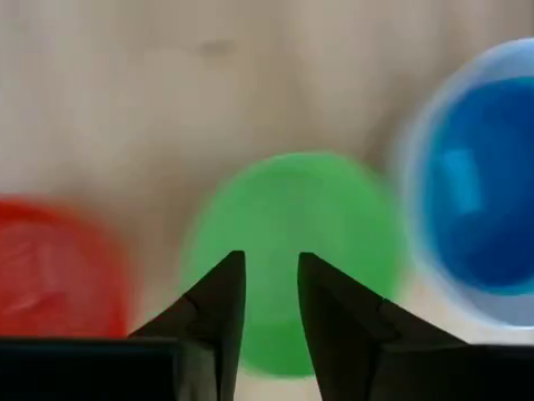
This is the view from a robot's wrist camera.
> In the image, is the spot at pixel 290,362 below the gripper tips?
yes
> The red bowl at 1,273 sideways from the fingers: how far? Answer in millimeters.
141 mm left
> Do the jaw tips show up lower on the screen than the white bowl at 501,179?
yes
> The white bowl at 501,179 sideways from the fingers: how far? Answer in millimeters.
176 mm right
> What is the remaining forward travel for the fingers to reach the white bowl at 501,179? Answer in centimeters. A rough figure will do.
15 cm
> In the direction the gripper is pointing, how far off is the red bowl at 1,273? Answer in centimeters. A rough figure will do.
8 cm
